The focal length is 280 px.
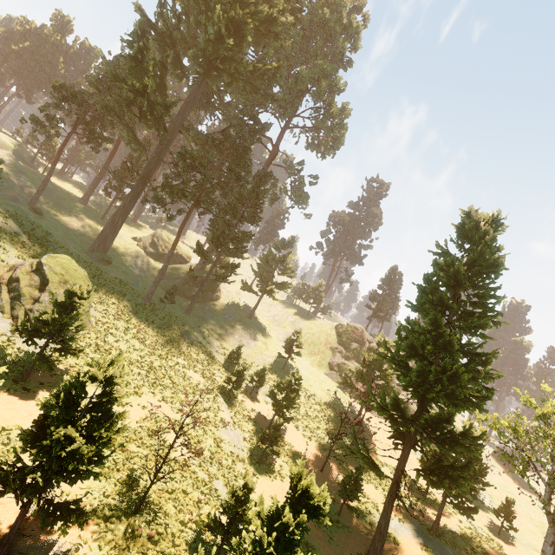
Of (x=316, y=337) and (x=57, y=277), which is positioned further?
(x=316, y=337)

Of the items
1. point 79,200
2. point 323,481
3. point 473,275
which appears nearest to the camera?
point 473,275

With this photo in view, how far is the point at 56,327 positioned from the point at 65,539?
9.85m

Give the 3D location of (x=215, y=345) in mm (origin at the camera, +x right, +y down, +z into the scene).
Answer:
(-8218, 9023, 36781)

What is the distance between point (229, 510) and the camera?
10758 mm

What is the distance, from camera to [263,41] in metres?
38.9

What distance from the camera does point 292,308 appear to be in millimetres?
64812

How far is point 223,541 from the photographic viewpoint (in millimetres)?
10852

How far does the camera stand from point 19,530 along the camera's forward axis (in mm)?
8766

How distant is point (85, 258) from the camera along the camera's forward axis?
33.2m

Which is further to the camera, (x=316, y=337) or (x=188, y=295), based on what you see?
(x=316, y=337)

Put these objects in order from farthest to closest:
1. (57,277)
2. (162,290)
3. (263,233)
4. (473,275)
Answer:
(263,233), (162,290), (57,277), (473,275)

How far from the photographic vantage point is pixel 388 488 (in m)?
25.0

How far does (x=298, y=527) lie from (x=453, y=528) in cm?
2689

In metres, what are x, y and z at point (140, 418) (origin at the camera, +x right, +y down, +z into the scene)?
(-8.74, 9.02, 17.77)

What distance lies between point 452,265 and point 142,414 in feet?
75.1

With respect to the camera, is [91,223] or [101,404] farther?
[91,223]

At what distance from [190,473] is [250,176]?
34.4 metres

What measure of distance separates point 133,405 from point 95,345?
606cm

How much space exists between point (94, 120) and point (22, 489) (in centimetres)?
4536

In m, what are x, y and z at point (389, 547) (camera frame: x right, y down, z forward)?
(7.51, 18.07, 18.56)

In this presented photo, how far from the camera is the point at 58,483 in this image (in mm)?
8359

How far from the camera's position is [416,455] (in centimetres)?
3603
